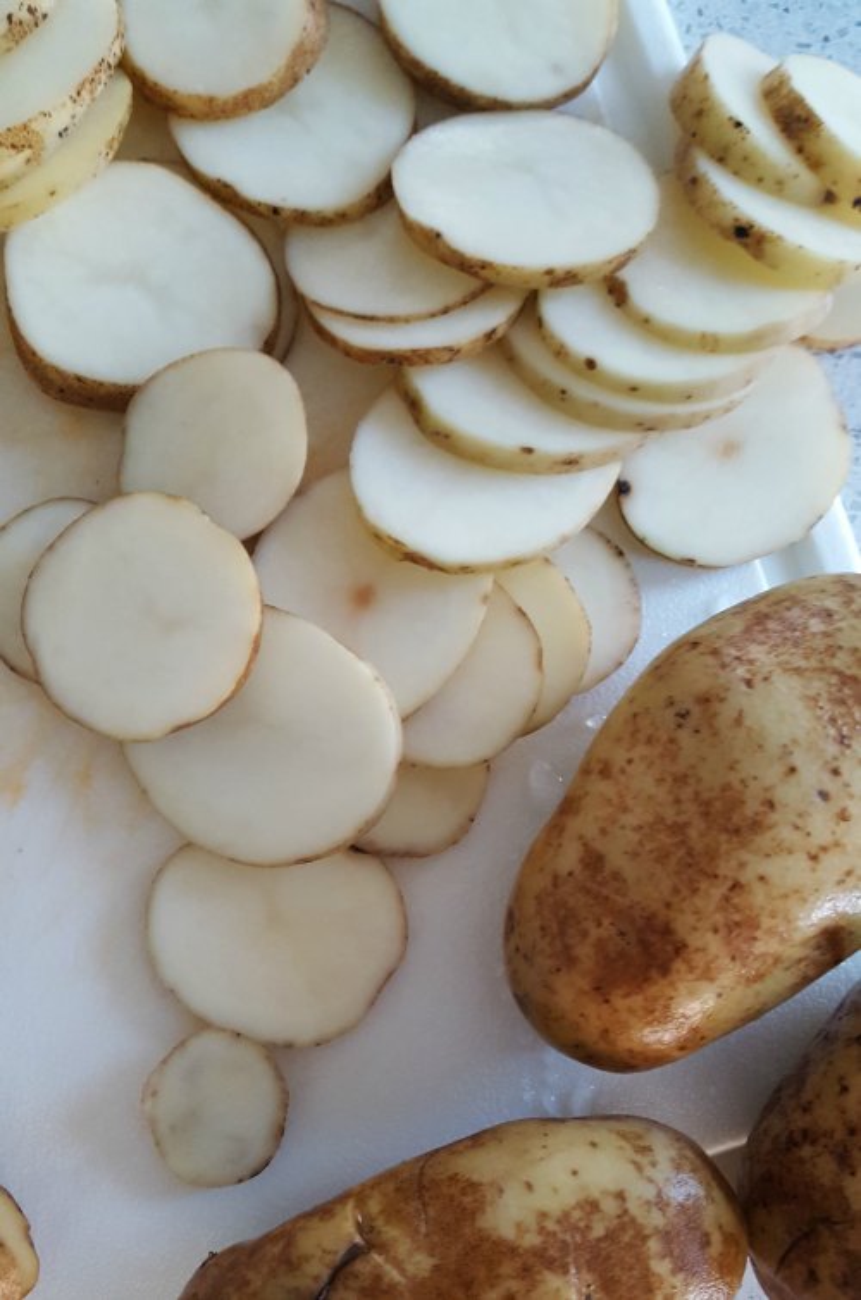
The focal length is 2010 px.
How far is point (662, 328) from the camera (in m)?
0.460
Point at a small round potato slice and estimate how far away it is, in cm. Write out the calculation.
Position in the image: (278, 942)
Edges: (147, 932), (402, 949)
Size in the image = √((402 - 147)² + (949 - 932)²) = 256 px
Actual size ≈ 5.8 cm
Depth = focal length × actual size / size in the image = 2010 × 5.8 / 256 = 45.5 cm
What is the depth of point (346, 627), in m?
0.466
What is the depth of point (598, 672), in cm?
48.3
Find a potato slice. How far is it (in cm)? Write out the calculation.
Position in the image: (281, 755)
Edges: (181, 830), (377, 679)
Size in the image = √((377 - 181)² + (830 - 679)²) = 247 px
Actual size ≈ 5.6 cm
Depth = focal length × actual size / size in the image = 2010 × 5.6 / 247 = 45.6 cm
